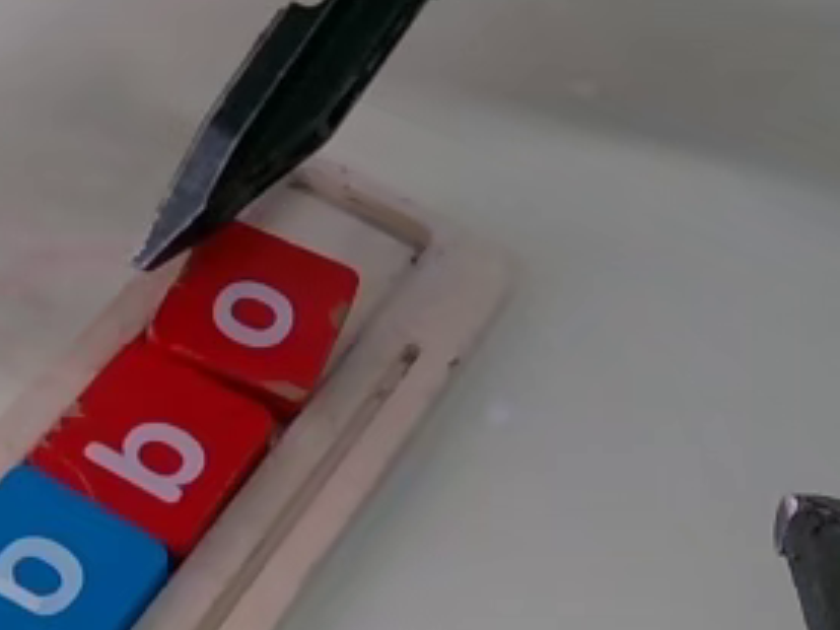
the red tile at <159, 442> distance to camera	20 cm
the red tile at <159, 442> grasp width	3 cm
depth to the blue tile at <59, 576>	19 cm
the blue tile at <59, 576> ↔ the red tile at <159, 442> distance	3 cm
